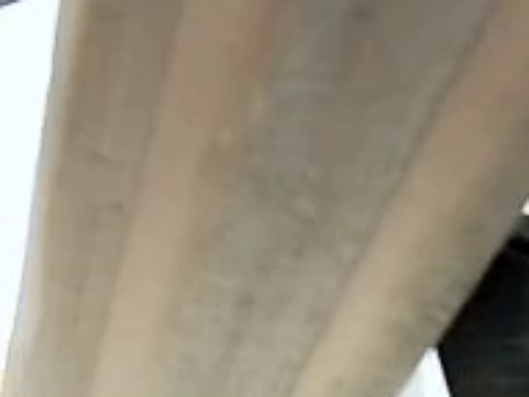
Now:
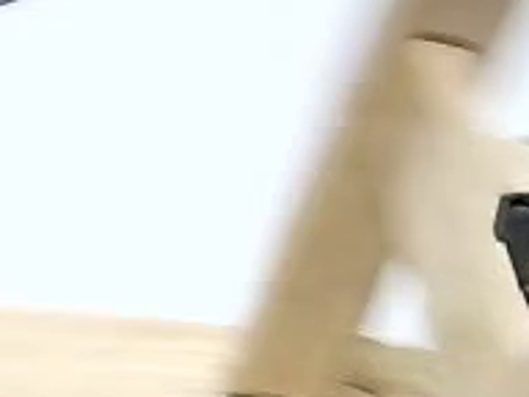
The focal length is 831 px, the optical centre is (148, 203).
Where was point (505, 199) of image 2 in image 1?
moved
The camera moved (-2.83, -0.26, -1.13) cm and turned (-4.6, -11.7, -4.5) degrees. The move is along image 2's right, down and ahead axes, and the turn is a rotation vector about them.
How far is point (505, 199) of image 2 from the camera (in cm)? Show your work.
Same point in image 1: it moved, so can't triangulate
Depth by eye: about 9.9 cm
